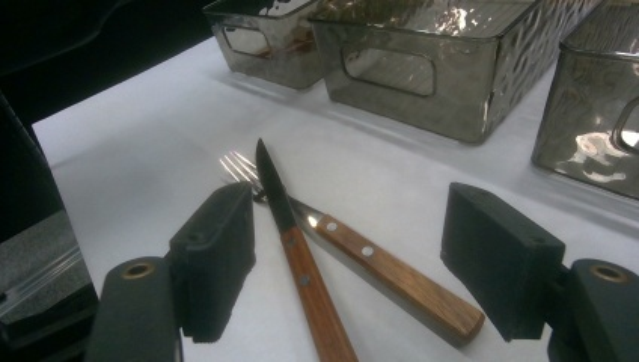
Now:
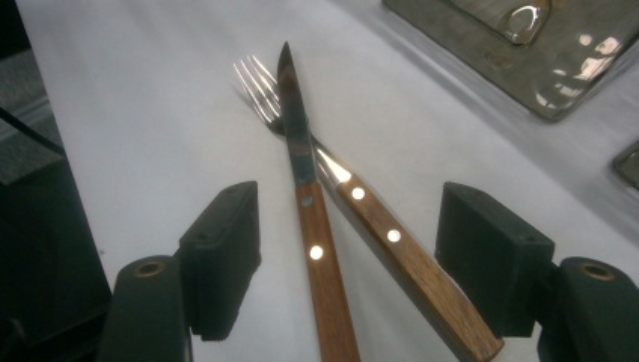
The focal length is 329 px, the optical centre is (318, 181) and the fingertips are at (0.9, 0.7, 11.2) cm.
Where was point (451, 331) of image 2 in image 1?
[432, 315]
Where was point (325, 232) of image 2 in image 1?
[309, 261]
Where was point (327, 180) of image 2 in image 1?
[306, 227]
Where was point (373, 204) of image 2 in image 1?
[345, 231]
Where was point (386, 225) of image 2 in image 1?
[360, 244]
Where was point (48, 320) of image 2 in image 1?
out of view
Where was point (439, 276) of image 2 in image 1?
[412, 273]
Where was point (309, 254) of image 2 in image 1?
[299, 283]
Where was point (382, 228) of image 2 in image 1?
[356, 247]
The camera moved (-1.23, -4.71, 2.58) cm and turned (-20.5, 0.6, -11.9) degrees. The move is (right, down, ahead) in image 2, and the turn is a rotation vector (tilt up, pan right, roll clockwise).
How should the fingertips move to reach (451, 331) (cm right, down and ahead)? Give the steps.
Same point in image 1: (432, 315)
Lens distortion: small
With the camera's turn undone = (432, 315) rotated by (20.5, -0.6, 11.9) degrees = (403, 209)
Disparity in y = 209 − 331 = -122 px
Pixels from centre = 209 − 181 = 28 px
Depth = (focal length × move down − pixels from centre × move ahead) / disparity = (329 × (-4.71) − 28 × 2.58) / (-122) = (-1549.59 − 72.24) / (-122) = -1621.83 / (-122) = 13.3 cm
Right of the camera = (x − centre x) × depth / focal length = (451 − 318) × 13.3 / 329 = 5.4 cm
Down from the camera = (y − centre y) × depth / focal length = (331 − 181) × 13.3 / 329 = 6.1 cm
From the fingertips = (right, down, depth) − fingertips = (5.4, 6.1, 13.3) − (0.9, 0.7, 11.2) = (4.5, 5.4, 2.1) cm
Between the fingers? no
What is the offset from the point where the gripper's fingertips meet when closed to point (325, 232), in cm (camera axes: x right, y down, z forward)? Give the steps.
Same point in image 1: (309, 261)
Lens distortion: small
With the camera's turn undone = (309, 261) rotated by (20.5, -0.6, 11.9) degrees = (302, 139)
Disparity in y = 139 − 232 = -93 px
Pixels from centre = 139 − 181 = -42 px
Depth = (focal length × move down − pixels from centre × move ahead) / disparity = (329 × (-4.71) − (-42) × 2.58) / (-93) = (-1549.59 − (-108.36)) / (-93) = -1441.23 / (-93) = 15.5 cm
Right of the camera = (x − centre x) × depth / focal length = (325 − 318) × 15.5 / 329 = 0.3 cm
Down from the camera = (y − centre y) × depth / focal length = (232 − 181) × 15.5 / 329 = 2.4 cm
From the fingertips = (right, down, depth) − fingertips = (0.3, 2.4, 15.5) − (0.9, 0.7, 11.2) = (-0.6, 1.7, 4.3) cm
Between the fingers? no
